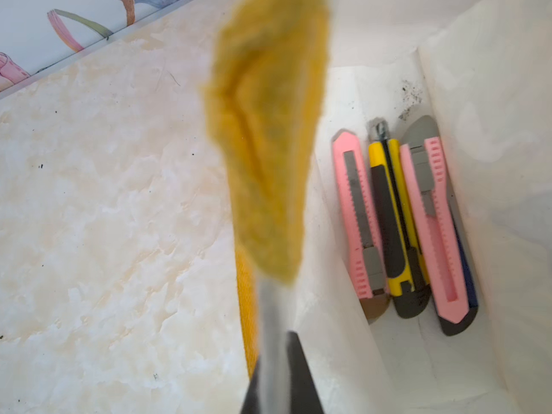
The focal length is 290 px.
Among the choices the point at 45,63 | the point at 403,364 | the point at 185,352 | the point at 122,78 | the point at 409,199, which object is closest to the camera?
the point at 409,199

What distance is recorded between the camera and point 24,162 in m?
0.33

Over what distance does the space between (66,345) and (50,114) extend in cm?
23.5

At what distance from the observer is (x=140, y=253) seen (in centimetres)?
30.6

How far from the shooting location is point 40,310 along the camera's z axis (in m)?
0.32

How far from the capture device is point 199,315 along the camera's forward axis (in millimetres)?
296

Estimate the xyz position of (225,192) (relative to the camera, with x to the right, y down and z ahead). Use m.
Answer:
(-0.052, -0.015, 0.299)

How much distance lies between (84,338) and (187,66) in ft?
0.94

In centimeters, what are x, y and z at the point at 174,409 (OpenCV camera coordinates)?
(-9.7, 18.3, 29.4)

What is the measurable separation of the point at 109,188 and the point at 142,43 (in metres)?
0.16

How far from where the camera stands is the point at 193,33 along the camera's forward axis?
31.2cm

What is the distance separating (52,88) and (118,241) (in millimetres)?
186

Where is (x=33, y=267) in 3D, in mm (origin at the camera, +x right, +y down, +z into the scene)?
(-258, 59, 319)

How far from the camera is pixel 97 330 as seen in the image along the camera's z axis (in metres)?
0.31

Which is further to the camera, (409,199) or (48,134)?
(48,134)

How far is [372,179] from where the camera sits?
19.2 centimetres

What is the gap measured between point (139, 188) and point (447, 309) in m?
0.29

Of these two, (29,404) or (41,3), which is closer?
(41,3)

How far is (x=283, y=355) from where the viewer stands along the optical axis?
0.08 meters

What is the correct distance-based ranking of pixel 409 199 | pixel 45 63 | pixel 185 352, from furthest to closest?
1. pixel 45 63
2. pixel 185 352
3. pixel 409 199

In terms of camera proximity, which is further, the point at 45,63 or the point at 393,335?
the point at 45,63

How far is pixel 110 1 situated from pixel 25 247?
0.876ft

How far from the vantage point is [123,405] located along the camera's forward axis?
0.30 m
